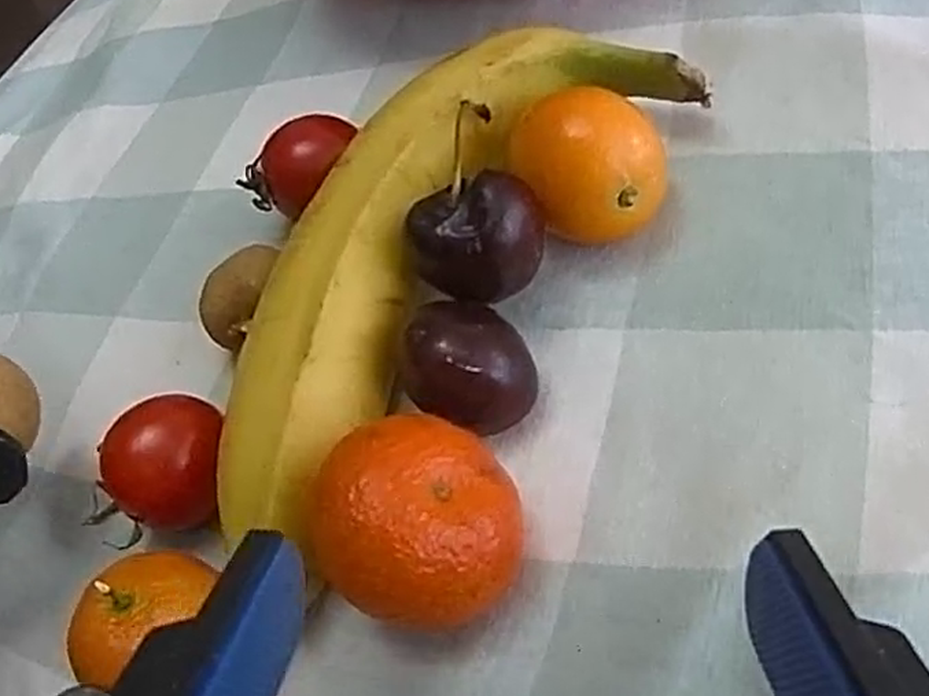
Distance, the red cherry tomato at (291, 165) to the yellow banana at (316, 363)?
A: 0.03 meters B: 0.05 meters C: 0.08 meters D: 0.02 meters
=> C
